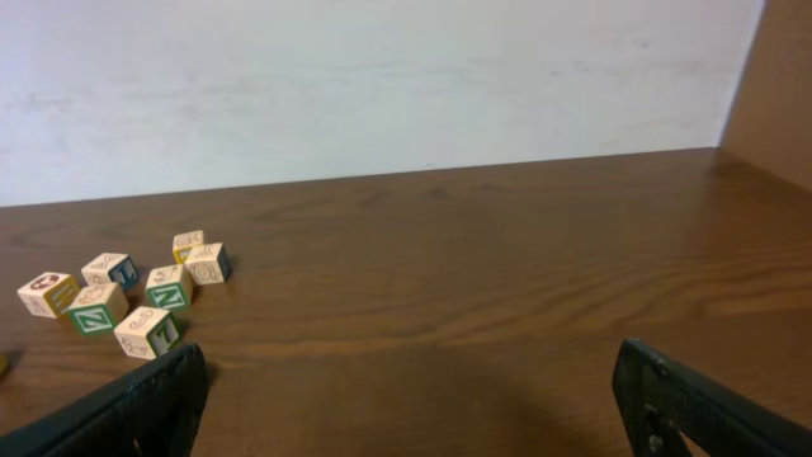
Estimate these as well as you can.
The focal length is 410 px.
> Cropping in from just one edge, from which edge, bottom or top, would the pale block at [207, 262] survive longer than the animal block at [147, 331]?
[a] bottom
[b] top
[a]
> Between the blue-lettered block at [111, 268] and the image centre, which has the smaller pixel x-coordinate, the object or the centre?
[a] the centre
[b] the object
[b]
> Would a rule saying the gripper must be to the left of the animal block at [147, 331], in the camera's view, be satisfied?
[a] no
[b] yes
[a]
